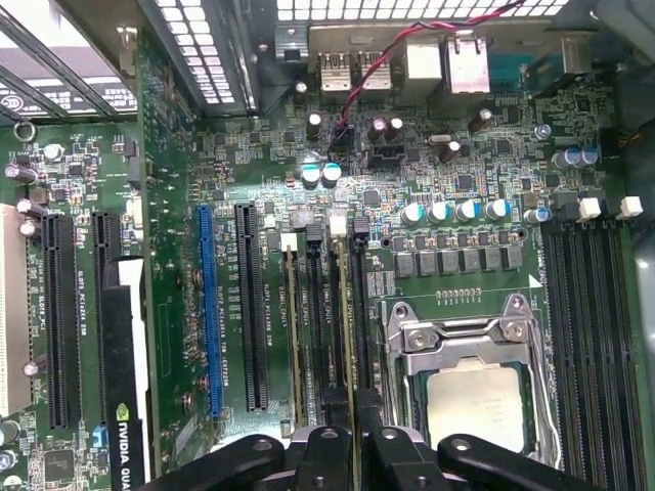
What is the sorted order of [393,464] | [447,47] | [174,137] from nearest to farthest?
[393,464]
[174,137]
[447,47]

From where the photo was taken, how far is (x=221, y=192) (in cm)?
18.5

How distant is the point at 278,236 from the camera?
0.609ft

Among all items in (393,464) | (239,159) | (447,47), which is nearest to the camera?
(393,464)

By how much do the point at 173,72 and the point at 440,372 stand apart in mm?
162

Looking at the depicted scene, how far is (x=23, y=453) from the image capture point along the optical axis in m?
0.172

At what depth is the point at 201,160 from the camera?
186 millimetres

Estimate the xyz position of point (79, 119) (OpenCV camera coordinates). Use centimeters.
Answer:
(-11.1, -5.9, 17.9)

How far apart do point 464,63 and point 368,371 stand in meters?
0.138

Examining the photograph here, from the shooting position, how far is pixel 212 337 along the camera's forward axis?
17.6 centimetres

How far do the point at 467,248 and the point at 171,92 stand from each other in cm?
14.2

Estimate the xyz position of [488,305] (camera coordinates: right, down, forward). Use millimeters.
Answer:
(76, 26, 191)

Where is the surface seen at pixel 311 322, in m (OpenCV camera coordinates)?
(-0.007, 0.033, 0.183)

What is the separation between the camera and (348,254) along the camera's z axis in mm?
182

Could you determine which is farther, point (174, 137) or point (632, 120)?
point (632, 120)

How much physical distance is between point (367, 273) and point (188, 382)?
0.089 meters

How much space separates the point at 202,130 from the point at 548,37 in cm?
15.8

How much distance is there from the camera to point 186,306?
0.143 meters

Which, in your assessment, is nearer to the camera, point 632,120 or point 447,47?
point 447,47

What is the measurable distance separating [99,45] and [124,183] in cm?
7.1

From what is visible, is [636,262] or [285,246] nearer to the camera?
[285,246]

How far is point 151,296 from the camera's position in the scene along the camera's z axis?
113 mm

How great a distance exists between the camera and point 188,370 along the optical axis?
0.141m
